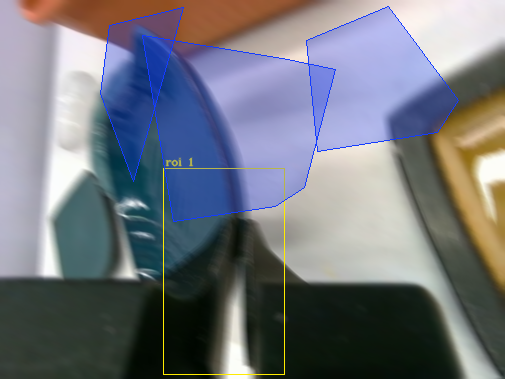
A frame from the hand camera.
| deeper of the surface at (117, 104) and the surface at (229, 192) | The surface at (117, 104). |
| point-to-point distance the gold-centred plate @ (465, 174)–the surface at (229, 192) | 7 inches. |
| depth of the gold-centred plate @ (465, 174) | 8 inches. |
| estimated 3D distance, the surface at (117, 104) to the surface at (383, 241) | 9 inches. |
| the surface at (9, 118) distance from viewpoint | 25 inches. |
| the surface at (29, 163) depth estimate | 26 inches. |
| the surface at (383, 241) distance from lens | 10 inches. |
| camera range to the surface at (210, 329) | 2 inches. |
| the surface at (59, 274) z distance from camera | 23 inches. |
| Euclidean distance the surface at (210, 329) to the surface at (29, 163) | 31 inches. |
